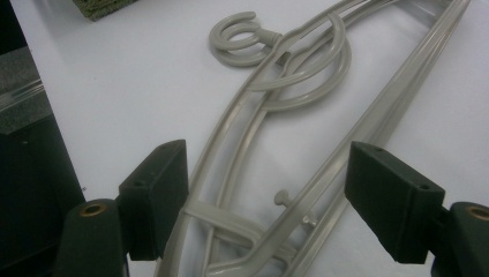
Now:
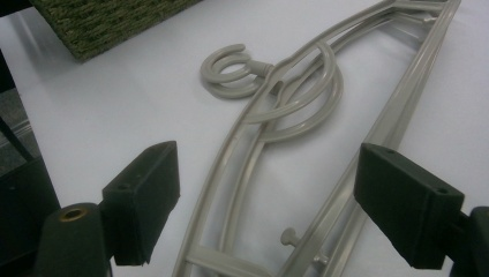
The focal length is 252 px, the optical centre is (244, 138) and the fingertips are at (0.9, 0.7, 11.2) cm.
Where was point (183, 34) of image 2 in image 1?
out of view
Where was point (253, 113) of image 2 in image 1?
[258, 82]
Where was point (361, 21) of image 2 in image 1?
out of view
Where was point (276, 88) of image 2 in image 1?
[283, 58]
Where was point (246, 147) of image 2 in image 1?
[248, 114]
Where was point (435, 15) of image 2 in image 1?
out of view
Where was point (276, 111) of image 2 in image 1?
[281, 80]
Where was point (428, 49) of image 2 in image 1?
[442, 26]
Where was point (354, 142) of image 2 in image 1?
[354, 116]
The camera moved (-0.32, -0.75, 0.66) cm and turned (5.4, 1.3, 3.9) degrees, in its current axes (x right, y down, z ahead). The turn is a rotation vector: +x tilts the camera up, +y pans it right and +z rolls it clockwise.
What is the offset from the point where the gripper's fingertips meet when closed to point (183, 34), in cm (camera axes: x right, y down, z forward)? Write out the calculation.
Same point in image 1: out of view, so can't triangulate
Estimated depth ≈ 31.2 cm
Right of the camera = (x - centre x) × depth / focal length = (183 - 244) × 31.2 / 252 = -7.6 cm
Down from the camera = (y - centre y) × depth / focal length = (34 - 138) × 31.2 / 252 = -12.9 cm
Offset = (right, down, depth) - fingertips = (-7.6, -12.9, 31.2) - (0.9, 0.7, 11.2) = (-8.5, -13.6, 20.0) cm
Is that point where the fingertips would close? no
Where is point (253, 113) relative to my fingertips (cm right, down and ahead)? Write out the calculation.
Same point in image 1: (258, 82)
Lens distortion: small
With the camera's turn undone = (258, 82) rotated by (-5.4, -1.3, -3.9) degrees = (249, 106)
Shift in y = 106 - 113 = -7 px, too small to triangulate
Estimated depth ≈ 20.5 cm
Right of the camera = (x - centre x) × depth / focal length = (253 - 244) × 20.5 / 252 = 0.7 cm
Down from the camera = (y - centre y) × depth / focal length = (113 - 138) × 20.5 / 252 = -2.0 cm
Offset = (right, down, depth) - fingertips = (0.7, -2.0, 20.5) - (0.9, 0.7, 11.2) = (-0.2, -2.7, 9.3) cm
Is that point where the fingertips would close? no
